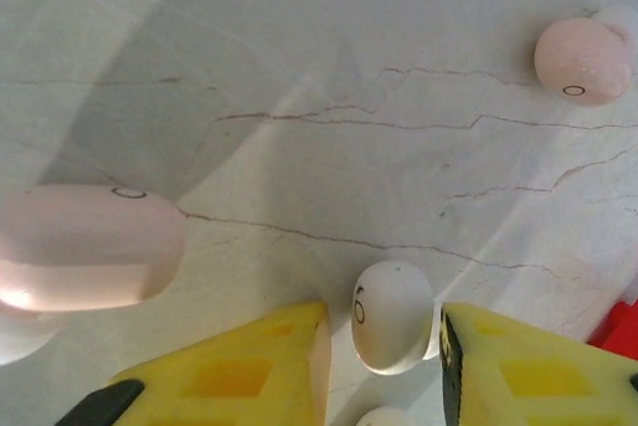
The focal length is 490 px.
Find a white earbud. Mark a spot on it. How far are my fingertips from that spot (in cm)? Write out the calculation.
Where the fingertips would meet: pixel (385, 327), depth ≈ 9.3 cm
White earbud: pixel (391, 316), depth ≈ 8.3 cm
Forward = object depth - fingertip depth = 8.3 - 9.3 = -1.0 cm
Right of the fingertips ≈ 0.1 cm
Down from the fingertips ≈ -0.6 cm
Total distance = sqrt(forward^2 + right^2 + down^2) = sqrt((-1.0)^2 + 0.1^2 + (-0.6)^2) = 1.2 cm
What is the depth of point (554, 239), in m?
0.126
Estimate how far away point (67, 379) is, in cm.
7.1
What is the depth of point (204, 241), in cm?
7.5
